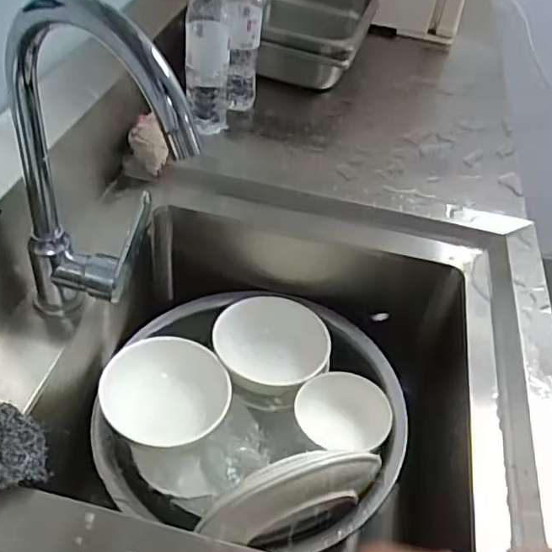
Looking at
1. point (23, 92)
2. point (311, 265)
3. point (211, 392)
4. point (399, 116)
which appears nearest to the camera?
point (23, 92)

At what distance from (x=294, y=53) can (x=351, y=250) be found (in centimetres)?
37.7

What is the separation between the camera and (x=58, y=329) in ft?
2.063

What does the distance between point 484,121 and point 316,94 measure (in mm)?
302

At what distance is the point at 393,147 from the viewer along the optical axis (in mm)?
928

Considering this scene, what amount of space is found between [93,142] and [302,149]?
31.7 cm

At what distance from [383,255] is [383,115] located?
13.52 inches

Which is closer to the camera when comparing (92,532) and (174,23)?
(92,532)

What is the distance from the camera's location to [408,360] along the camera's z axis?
2.943 ft

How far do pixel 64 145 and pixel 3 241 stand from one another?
0.242 meters

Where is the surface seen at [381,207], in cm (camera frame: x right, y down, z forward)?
(14.1, -9.1, 79.1)

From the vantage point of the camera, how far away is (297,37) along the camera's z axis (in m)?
0.932

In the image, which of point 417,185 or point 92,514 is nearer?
point 92,514

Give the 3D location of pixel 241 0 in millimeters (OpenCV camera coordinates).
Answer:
(-50, -400, 849)

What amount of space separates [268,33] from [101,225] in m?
0.402

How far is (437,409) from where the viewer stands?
0.932m

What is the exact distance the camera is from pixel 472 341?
0.767 meters

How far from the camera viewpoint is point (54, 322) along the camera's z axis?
2.034 feet

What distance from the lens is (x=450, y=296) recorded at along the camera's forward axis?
0.786 meters

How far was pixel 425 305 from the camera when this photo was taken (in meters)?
0.818

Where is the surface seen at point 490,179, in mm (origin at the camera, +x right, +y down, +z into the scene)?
(321, -145, 888)

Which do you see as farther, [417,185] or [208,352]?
[417,185]

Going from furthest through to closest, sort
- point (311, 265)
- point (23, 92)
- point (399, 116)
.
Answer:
point (399, 116), point (311, 265), point (23, 92)
